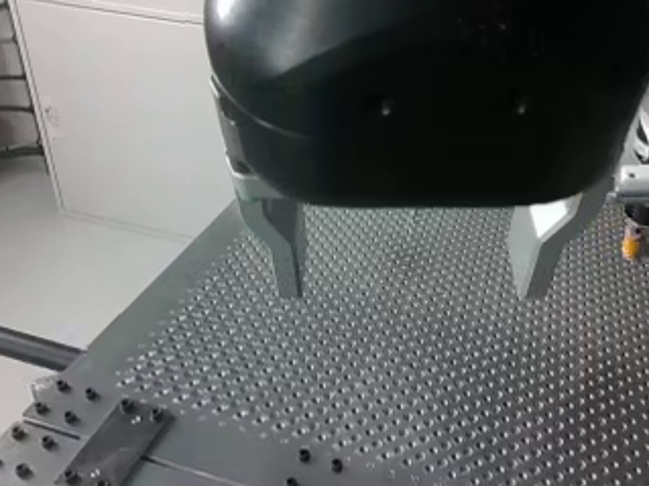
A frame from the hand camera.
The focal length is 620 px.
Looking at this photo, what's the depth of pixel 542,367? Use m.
Approx. 0.646 meters

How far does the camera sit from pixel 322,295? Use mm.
Approx. 733 millimeters

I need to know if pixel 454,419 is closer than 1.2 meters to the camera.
Yes

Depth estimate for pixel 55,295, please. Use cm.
Approx. 193.5 centimeters

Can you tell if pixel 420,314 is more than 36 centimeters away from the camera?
Yes

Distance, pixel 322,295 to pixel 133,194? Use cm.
Approx. 155.6 centimeters

